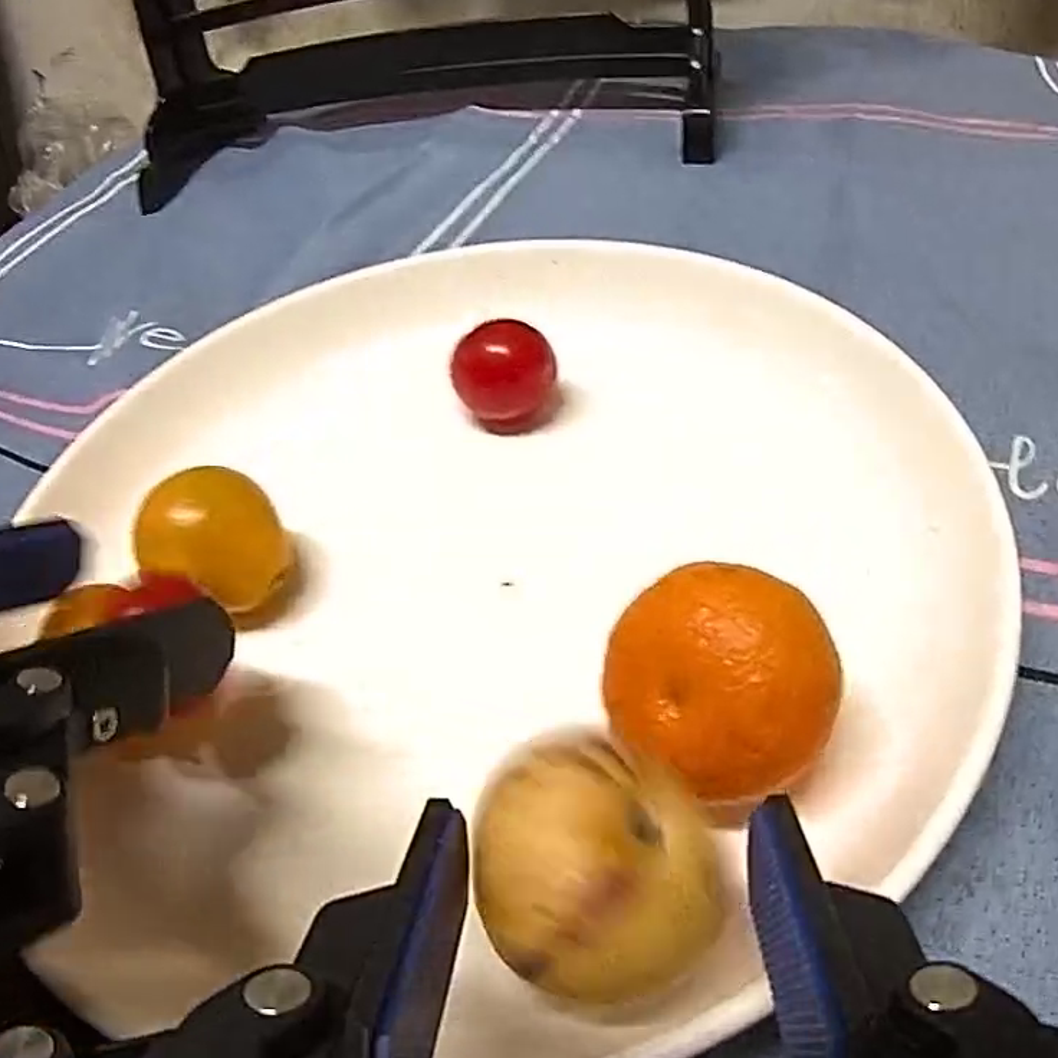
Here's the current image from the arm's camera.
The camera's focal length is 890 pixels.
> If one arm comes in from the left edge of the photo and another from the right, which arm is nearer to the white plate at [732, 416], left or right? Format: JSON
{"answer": "right"}
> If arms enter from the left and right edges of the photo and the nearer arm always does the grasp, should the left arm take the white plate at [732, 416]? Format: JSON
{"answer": "no"}
